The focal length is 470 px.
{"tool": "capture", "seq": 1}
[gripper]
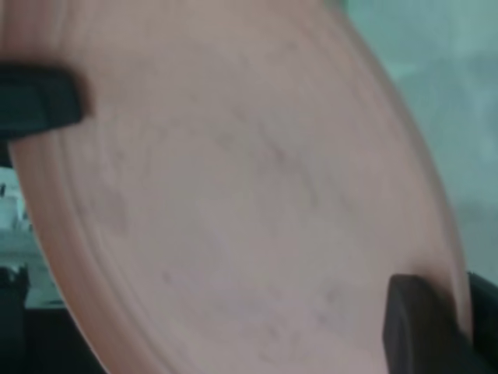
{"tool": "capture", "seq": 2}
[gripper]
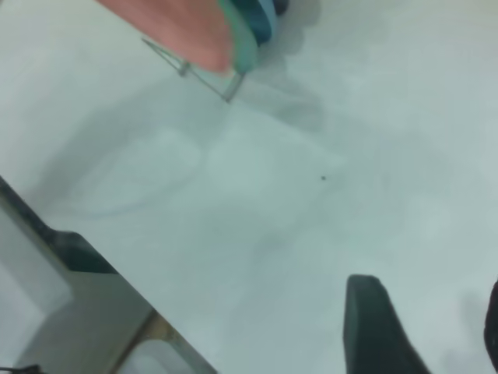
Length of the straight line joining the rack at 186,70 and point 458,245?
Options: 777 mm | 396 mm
396 mm

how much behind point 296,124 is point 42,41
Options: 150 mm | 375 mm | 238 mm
238 mm

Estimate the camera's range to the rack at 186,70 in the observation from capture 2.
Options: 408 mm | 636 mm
636 mm

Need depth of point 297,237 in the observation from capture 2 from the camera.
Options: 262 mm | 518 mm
518 mm

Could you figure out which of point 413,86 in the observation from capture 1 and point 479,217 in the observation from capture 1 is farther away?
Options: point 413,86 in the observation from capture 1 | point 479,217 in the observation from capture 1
point 413,86 in the observation from capture 1

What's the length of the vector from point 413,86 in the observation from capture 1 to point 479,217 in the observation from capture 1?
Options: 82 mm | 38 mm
82 mm

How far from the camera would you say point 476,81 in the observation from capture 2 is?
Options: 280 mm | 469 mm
469 mm

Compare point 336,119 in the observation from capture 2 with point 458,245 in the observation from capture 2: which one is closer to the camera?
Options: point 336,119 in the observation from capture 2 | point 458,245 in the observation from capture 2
point 458,245 in the observation from capture 2

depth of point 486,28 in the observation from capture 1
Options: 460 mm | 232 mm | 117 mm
232 mm

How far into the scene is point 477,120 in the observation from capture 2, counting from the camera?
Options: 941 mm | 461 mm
461 mm

